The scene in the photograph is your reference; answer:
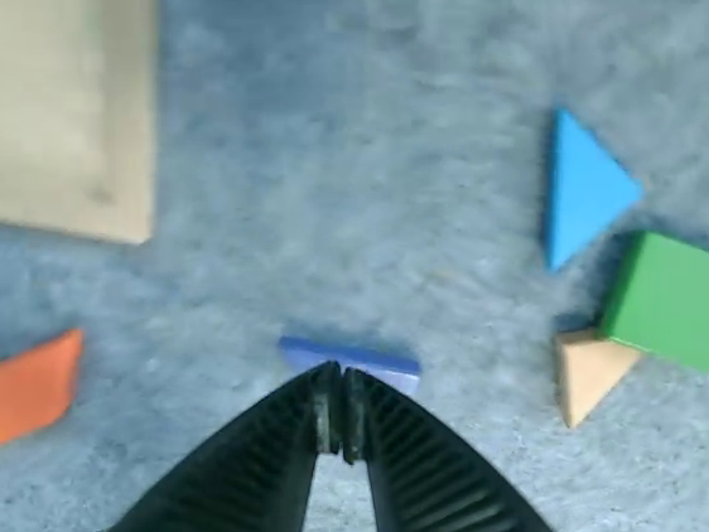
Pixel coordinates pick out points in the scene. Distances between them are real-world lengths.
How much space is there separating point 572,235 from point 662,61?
0.052m

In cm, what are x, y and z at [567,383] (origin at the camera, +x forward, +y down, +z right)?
(18.2, 3.8, 6.9)

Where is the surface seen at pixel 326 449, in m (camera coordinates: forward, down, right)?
(0.111, 0.036, -0.005)

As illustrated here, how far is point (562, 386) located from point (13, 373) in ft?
0.591

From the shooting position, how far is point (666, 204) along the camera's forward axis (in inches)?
6.56

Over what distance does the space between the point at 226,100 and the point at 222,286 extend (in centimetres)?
5.8

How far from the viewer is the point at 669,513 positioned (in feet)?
0.695

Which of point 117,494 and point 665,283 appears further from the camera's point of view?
point 117,494

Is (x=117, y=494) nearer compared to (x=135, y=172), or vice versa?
(x=135, y=172)

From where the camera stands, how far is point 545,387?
193mm

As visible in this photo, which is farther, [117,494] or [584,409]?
[117,494]

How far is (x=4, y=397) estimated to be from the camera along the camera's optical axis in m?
0.194

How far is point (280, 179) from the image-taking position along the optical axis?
171mm

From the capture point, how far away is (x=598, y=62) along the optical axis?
0.502 ft

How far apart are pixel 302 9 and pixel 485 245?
3.34 inches

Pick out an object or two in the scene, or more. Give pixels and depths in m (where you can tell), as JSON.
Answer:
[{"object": "small tan triangle", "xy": [588, 368], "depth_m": 0.179}, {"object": "light blue triangle", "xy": [579, 185], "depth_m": 0.157}, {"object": "green square", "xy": [674, 298], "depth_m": 0.164}, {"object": "dark blue triangle", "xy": [350, 358]}]

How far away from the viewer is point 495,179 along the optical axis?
0.167 metres

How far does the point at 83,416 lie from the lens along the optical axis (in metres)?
0.207
